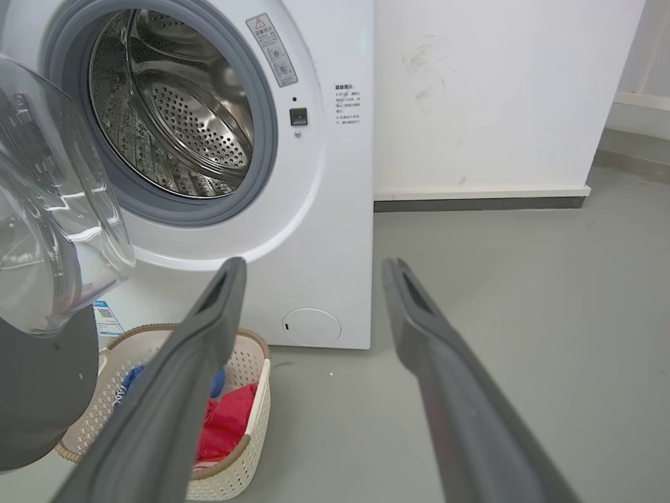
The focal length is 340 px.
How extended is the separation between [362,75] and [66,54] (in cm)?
39.6

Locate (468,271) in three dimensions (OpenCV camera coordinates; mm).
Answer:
(342, 50, 918)

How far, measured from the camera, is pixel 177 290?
63.0cm

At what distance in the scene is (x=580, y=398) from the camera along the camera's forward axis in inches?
24.64

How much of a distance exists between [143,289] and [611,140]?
172.3 cm

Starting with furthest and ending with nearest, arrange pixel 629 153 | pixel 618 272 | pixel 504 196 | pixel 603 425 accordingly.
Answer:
pixel 629 153 → pixel 504 196 → pixel 618 272 → pixel 603 425

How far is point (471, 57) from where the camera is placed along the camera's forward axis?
2.957ft

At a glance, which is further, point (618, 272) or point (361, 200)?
point (618, 272)

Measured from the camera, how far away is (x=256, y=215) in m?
0.542

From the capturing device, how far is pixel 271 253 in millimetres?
561

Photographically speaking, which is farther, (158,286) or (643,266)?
(643,266)

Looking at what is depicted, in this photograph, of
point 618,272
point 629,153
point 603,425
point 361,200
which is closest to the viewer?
point 361,200

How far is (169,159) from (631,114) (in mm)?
1677

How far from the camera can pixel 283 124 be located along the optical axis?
45.5 cm

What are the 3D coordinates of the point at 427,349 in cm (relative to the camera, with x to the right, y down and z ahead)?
(2.2, 2.3, 8.4)

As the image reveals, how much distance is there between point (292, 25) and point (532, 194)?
38.80 inches

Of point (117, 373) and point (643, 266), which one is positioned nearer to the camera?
point (117, 373)

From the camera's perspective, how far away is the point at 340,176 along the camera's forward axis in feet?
1.551

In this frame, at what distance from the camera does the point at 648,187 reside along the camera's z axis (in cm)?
120.5

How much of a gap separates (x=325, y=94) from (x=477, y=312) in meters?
0.606

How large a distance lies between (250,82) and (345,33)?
0.430 feet

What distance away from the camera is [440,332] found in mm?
85

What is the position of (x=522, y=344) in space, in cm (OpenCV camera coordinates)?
(37.9, 18.8, 72.7)
